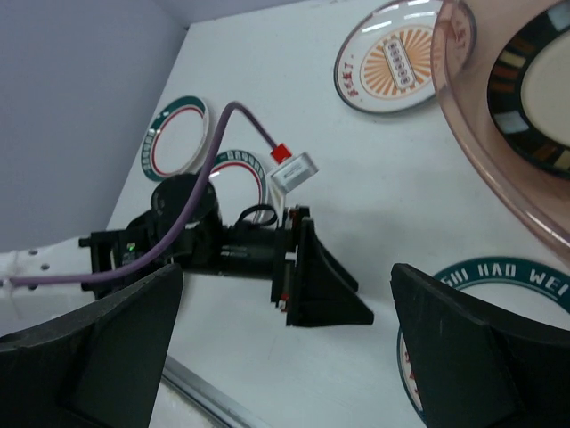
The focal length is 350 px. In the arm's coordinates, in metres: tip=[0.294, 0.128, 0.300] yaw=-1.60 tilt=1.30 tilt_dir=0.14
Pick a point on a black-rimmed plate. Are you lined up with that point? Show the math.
Black-rimmed plate: pixel (533, 90)
Going straight down, the gripper lands at: (429, 329)
Gap right in the picture ≈ 0.153 m
Gap up in the picture ≈ 0.231 m
Picture right, in the arm's axes = (cos(yaw), sin(yaw)) = (cos(-1.60), sin(-1.60)) = (-0.029, -1.000)
Picture up, in the arm's axes = (-sin(yaw), cos(yaw)) = (1.000, -0.029)
Move = gap right * picture right + gap up * picture up = 0.153 * (-0.029, -1.000) + 0.231 * (1.000, -0.029) = (0.227, -0.160) m
New position = tip + move = (0.294, 0.128) + (0.227, -0.160) = (0.521, -0.032) m
Distance to move = sqrt(0.227^2 + (-0.160)^2) = 0.278 m
Lined up (within 0.02 m)? 0.278 >= 0.02, so no
